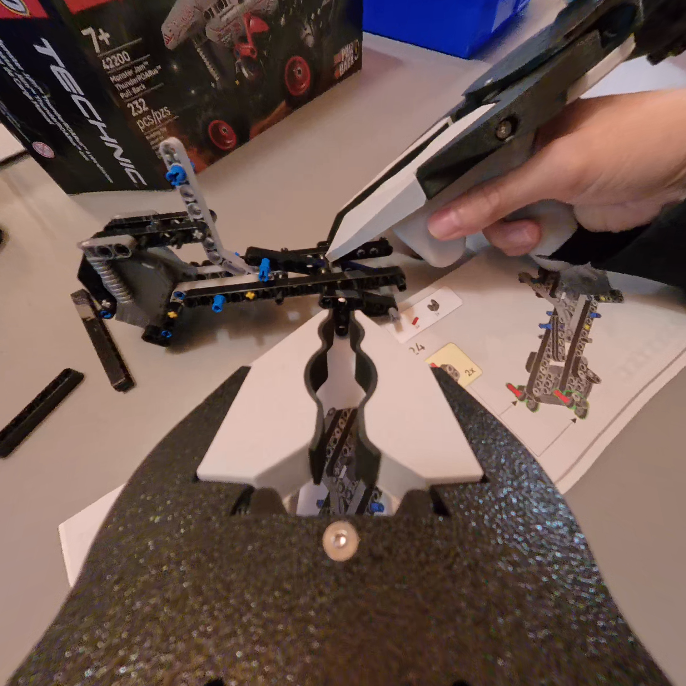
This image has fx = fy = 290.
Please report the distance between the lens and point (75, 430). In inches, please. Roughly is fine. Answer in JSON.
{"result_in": 6}
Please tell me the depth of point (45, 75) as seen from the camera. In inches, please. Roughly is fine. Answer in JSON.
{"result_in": 7}
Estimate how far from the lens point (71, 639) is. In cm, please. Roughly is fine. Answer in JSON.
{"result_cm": 4}
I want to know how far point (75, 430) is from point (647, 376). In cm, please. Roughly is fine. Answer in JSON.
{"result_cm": 33}
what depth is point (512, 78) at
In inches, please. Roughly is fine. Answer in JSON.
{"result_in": 5}
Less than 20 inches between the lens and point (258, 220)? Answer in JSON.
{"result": true}
